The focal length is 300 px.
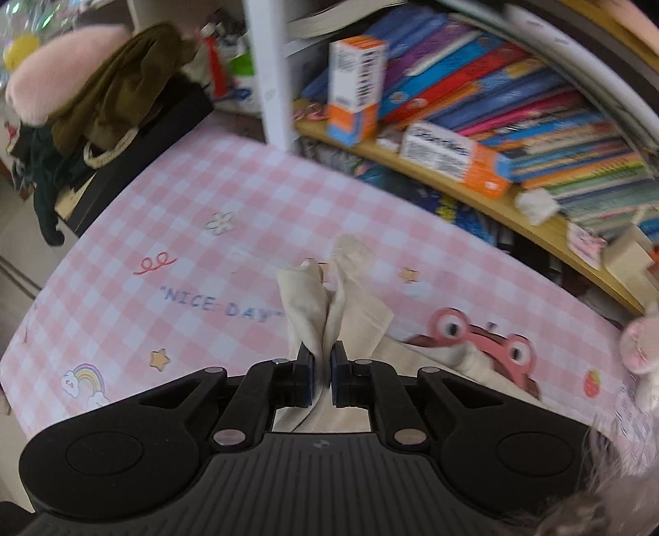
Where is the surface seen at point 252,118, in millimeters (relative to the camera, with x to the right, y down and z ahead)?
(-118, -278, 495)

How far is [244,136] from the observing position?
467mm

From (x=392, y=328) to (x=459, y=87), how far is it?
302 millimetres

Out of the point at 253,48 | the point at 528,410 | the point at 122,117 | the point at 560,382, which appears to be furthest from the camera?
the point at 122,117

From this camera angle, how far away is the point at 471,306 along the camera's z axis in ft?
1.048

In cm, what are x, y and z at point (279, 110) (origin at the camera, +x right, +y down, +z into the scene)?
(-5.4, -22.5, 38.0)

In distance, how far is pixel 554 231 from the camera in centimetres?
32.5

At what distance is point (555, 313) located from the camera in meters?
0.310

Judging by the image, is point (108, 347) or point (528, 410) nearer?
point (528, 410)

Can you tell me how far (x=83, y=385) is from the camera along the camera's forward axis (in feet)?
0.897

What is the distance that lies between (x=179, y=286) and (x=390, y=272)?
0.245 meters

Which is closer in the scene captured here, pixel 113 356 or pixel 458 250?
pixel 113 356

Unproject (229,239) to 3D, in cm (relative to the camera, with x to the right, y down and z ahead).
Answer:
(-10.9, -4.3, 36.6)

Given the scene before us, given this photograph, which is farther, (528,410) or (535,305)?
(535,305)

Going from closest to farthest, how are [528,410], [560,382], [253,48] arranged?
[528,410]
[560,382]
[253,48]

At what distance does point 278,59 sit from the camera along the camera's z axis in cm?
31.1

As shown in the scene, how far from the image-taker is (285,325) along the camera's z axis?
1.030ft

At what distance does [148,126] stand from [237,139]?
163 millimetres

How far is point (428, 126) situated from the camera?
351mm

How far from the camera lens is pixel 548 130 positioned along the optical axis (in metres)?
0.263

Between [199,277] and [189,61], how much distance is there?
44.9cm

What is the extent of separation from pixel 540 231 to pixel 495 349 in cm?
17.3

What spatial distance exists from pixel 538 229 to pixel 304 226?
0.310 metres
